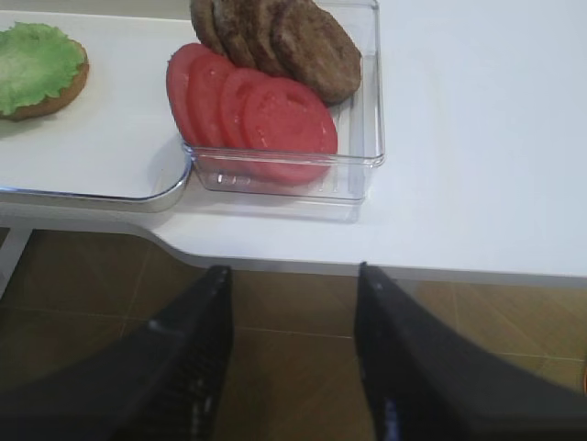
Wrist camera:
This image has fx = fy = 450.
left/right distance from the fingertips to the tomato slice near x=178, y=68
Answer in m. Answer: left 0.075 m
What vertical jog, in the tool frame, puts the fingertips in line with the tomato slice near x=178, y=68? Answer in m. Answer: up 0.044 m
